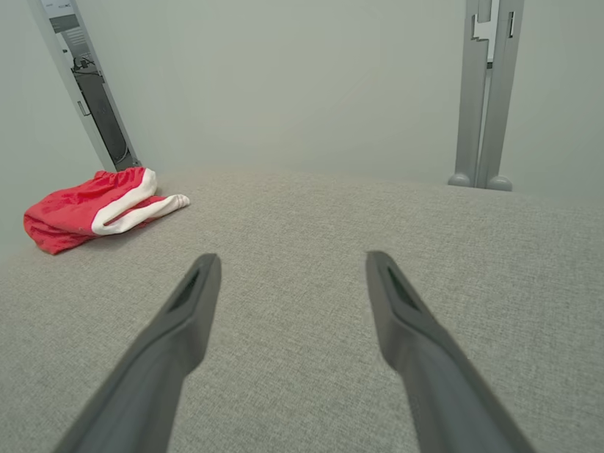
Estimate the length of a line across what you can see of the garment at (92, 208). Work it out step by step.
Physical span ≈ 16.4 cm
Opposite edges: (27, 234), (156, 184)
Apparent span = √((156 − 27)² + (234 − 184)²) = 138 px
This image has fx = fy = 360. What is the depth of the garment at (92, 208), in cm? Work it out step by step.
Depth = focal length × physical span ÷ apparent span = 360 × 16.4 ÷ 138 = 42.8 cm
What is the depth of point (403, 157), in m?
0.716
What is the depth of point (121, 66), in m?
0.999
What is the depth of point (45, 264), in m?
0.403
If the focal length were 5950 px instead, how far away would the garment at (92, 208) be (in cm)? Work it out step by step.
Depth = focal length × physical span ÷ apparent span = 5950 × 16.4 ÷ 138 = 707.1 cm
